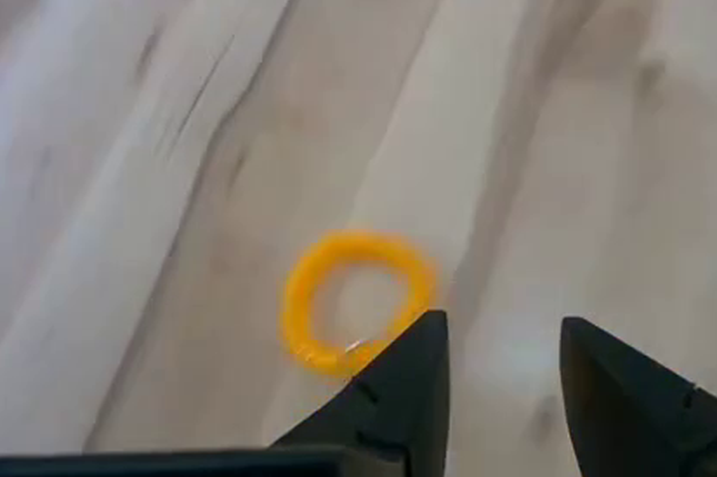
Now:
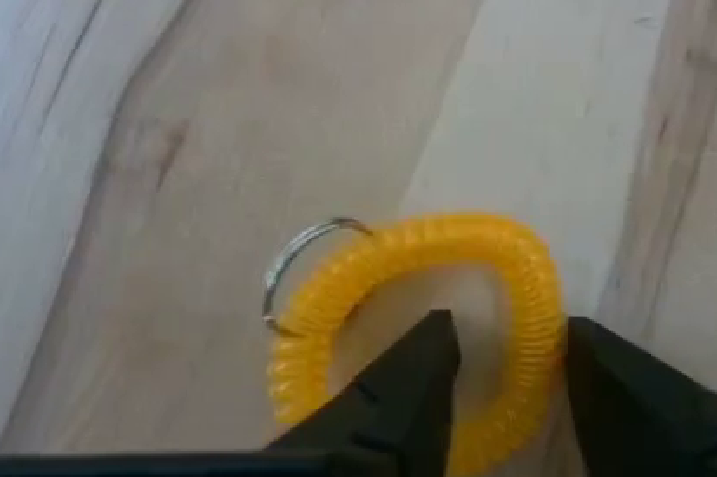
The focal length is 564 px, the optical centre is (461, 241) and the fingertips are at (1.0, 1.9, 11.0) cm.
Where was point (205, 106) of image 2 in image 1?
[256, 143]
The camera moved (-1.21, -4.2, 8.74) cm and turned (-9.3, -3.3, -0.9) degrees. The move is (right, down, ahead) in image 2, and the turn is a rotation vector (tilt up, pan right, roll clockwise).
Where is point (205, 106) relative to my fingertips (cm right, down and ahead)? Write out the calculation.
In image 1: (256, 143)
Lens distortion: small
Without the rotation = (256, 143) rotated by (9.3, 3.3, 0.9) degrees = (287, 45)
Shift in x = 287 − 205 = 82 px
Pixels from centre = 287 − 461 = -174 px
Depth = (focal length × move right − pixels from centre × move ahead) / shift = (564 × (-1.21) − (-174) × 8.74) / 82 = (-682.44 − (-1520.76)) / 82 = 838.32 / 82 = 10.2 cm
Right of the camera = (x − centre x) × depth / focal length = (205 − 461) × 10.2 / 564 = -4.6 cm
Down from the camera = (y − centre y) × depth / focal length = (106 − 241) × 10.2 / 564 = -2.4 cm
Offset = (right, down, depth) − fingertips = (-4.6, -2.4, 10.2) − (1.0, 1.9, 11.0) = (-5.6, -4.3, -0.8) cm
Between the fingers? no
